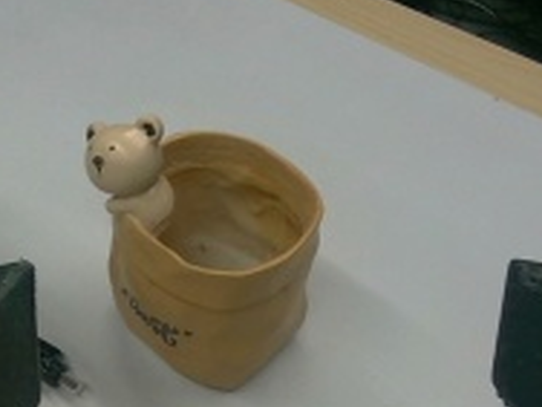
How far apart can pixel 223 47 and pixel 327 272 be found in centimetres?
21.3

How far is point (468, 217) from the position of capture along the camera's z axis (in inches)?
13.44

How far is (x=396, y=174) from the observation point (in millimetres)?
364

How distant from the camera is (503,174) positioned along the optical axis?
0.369 metres

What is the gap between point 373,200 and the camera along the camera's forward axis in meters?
0.346

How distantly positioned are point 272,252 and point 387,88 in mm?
196

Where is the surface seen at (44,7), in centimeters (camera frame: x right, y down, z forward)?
(-17.4, -15.0, 47.9)

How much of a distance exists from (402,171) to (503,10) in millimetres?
1655

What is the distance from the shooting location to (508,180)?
36.6 centimetres

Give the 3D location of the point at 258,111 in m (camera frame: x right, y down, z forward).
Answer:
(-0.009, -0.057, 0.399)

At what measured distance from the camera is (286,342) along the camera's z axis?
25.9 centimetres

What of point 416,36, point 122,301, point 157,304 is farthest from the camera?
point 416,36

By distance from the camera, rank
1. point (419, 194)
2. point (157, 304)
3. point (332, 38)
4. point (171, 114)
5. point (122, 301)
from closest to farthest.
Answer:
point (157, 304)
point (122, 301)
point (419, 194)
point (171, 114)
point (332, 38)

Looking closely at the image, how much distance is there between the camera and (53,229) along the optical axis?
1.025 feet

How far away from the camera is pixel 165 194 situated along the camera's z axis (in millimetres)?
220

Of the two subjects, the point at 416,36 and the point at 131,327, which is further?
the point at 416,36

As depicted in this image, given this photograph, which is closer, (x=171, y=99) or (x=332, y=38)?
(x=171, y=99)

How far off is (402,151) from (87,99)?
19.7cm

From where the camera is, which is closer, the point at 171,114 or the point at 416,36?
the point at 171,114

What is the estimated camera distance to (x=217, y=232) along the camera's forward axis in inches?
10.90

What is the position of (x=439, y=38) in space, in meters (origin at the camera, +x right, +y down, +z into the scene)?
(0.129, -0.127, 0.517)

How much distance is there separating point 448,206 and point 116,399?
0.663 ft

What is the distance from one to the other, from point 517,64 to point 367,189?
0.703 feet
